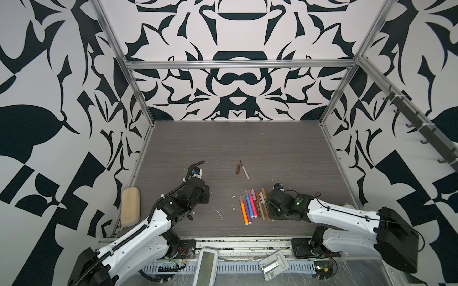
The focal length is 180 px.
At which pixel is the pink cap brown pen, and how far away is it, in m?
(254, 197), 0.889 m
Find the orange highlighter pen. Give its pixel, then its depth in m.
(244, 212), 0.841 m
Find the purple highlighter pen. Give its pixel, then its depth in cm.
(247, 212), 84.0 cm
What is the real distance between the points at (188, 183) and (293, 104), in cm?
89.0
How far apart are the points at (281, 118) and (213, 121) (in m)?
0.473
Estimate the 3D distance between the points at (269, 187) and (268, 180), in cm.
4.0
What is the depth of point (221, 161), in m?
1.030
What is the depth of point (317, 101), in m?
1.163
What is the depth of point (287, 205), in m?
0.643
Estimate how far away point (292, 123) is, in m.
1.272
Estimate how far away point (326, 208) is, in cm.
54.2
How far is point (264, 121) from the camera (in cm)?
127.3
